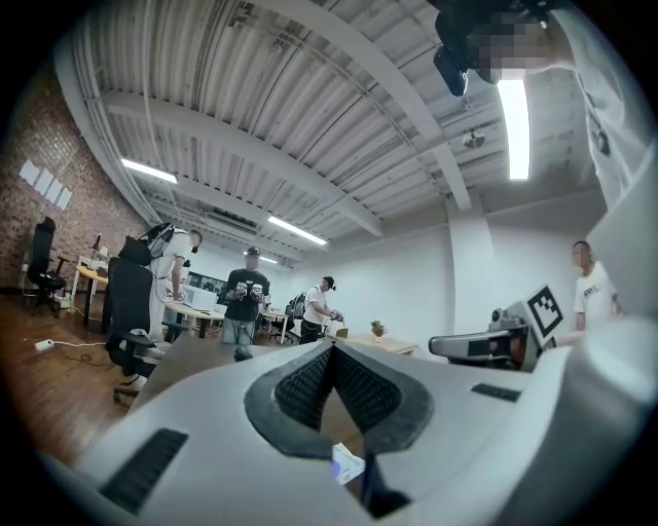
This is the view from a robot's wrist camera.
Report the point-to-point distance between the spot at 332,228 and the spot at 358,339.
A) 0.25 m
B) 2.55 m
C) 0.54 m
D) 1.18 m
-> B)
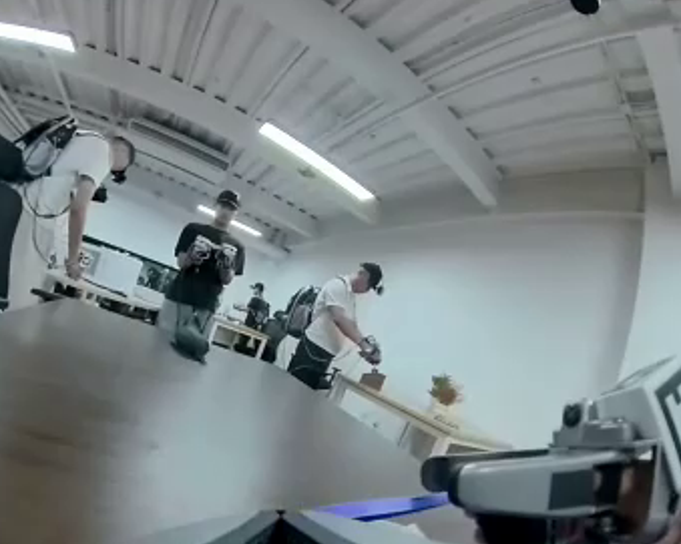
Report the point-to-point distance between the spot at 483,111 and the spot at 27,314.
A) 0.39 m
B) 1.47 m
C) 0.75 m
D) 2.88 m
-> D)
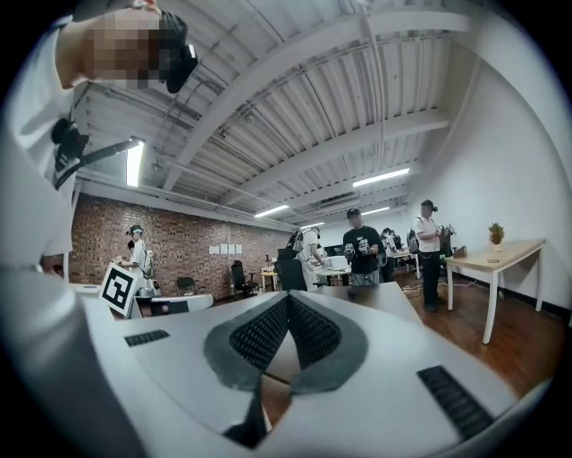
Report the point-to-point distance between the spot at 325,201 and the spot at 229,260.
A) 2.02 m
B) 1.07 m
C) 3.80 m
-> C)
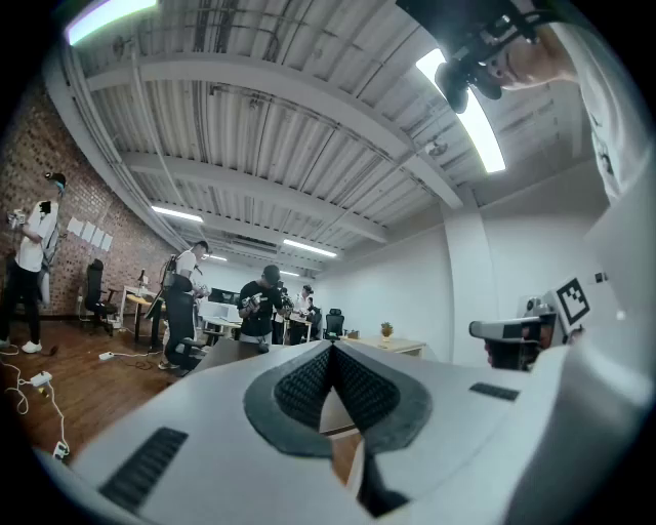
Report the point-to-point distance between the spot at 239,160 and the spot at 438,315.
A) 7.17 m
B) 3.73 m
-> B)
